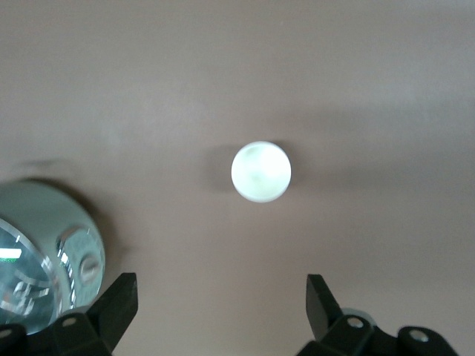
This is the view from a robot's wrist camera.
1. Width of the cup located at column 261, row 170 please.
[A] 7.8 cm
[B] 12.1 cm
[A]
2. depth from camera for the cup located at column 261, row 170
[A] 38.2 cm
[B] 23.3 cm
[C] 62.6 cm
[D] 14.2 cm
[A]
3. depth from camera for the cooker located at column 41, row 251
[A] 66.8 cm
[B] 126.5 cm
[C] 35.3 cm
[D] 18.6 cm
[C]
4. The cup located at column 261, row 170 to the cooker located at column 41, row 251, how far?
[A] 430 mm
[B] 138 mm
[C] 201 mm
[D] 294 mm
[D]
